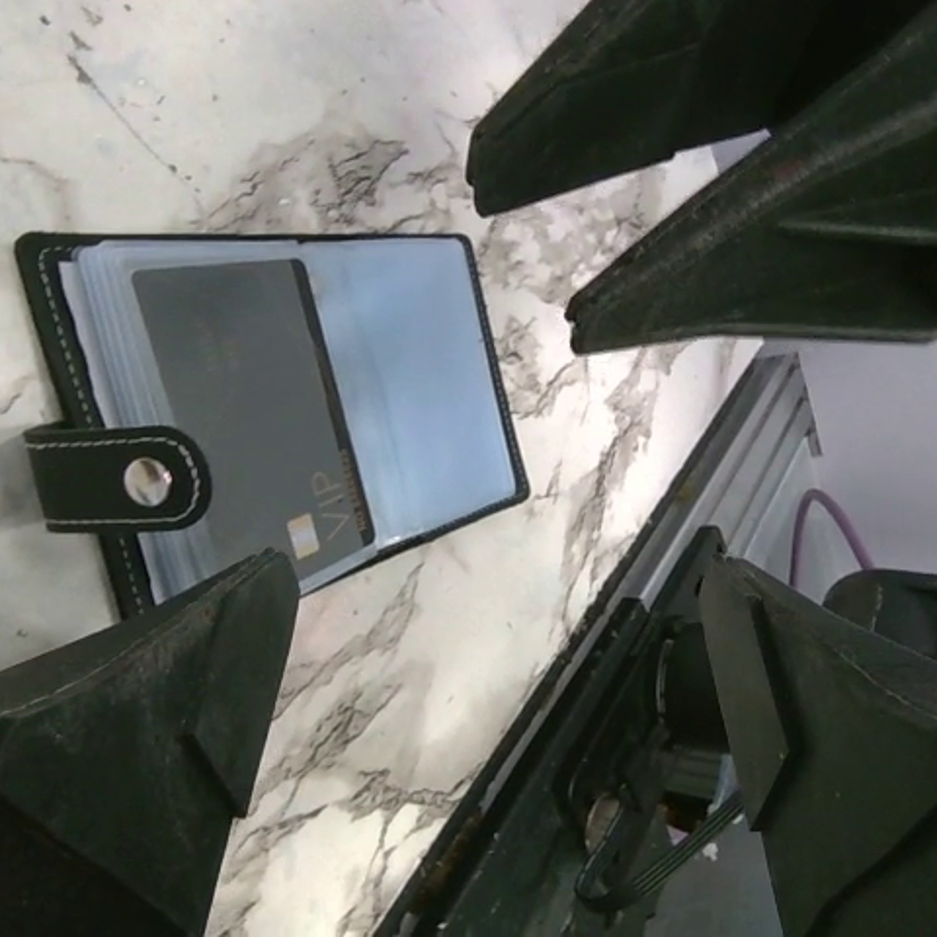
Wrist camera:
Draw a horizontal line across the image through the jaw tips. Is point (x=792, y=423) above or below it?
In the image, point (x=792, y=423) is above the jaw tips.
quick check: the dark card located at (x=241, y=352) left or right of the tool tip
Left, judging by the image.
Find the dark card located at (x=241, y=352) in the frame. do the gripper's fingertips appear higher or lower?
The gripper's fingertips are lower in the frame.
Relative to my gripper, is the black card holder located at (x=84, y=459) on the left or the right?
Left for the black card holder located at (x=84, y=459).
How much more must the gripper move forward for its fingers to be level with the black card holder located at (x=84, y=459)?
That'd be 22mm.
